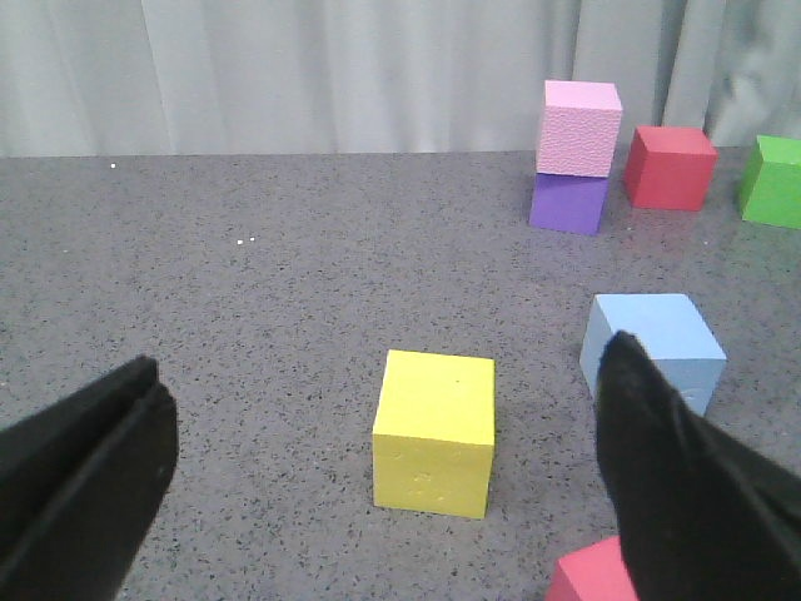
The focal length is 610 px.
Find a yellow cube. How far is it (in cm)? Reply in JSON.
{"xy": [434, 418], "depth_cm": 30.9}
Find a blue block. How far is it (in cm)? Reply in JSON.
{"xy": [671, 331], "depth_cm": 36.6}
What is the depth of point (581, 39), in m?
0.63
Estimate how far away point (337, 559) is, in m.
0.31
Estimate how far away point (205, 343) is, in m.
0.45
